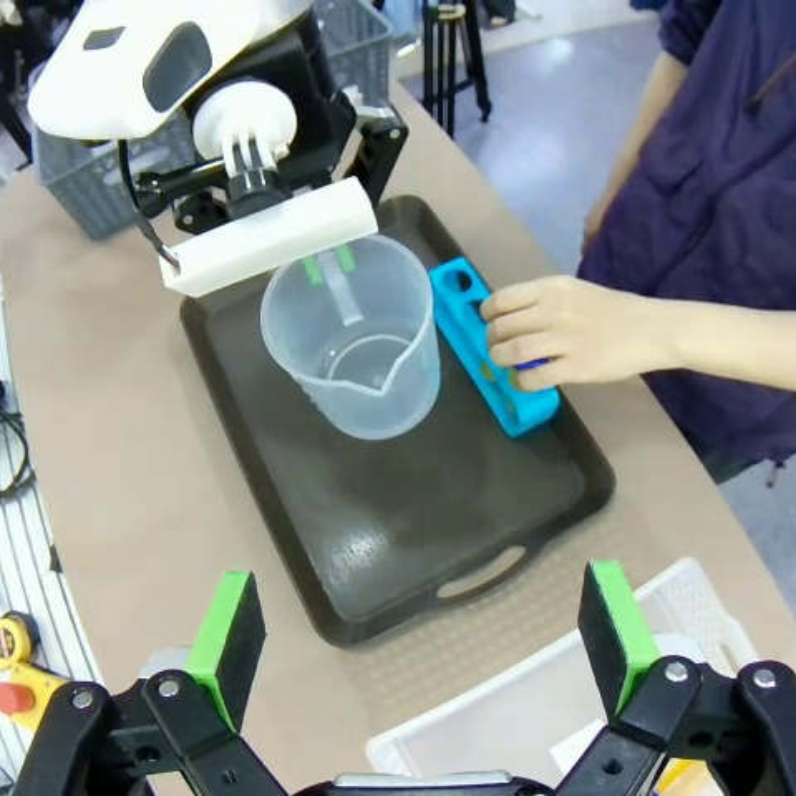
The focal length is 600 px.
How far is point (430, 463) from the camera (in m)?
0.540
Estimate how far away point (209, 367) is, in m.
0.571
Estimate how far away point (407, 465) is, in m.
0.541
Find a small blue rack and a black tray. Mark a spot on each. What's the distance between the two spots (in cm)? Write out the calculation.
Small blue rack: at (461, 291), depth ≈ 56.6 cm
Black tray: at (387, 529), depth ≈ 51.9 cm
Gap in the image plane ≈ 22.8 cm
Depth gap = 56.6 - 51.9 = 4.7 cm
Total distance = √(gap in the image plane² + depth gap²) = √(22.8² + 4.7²) = 23.3 cm
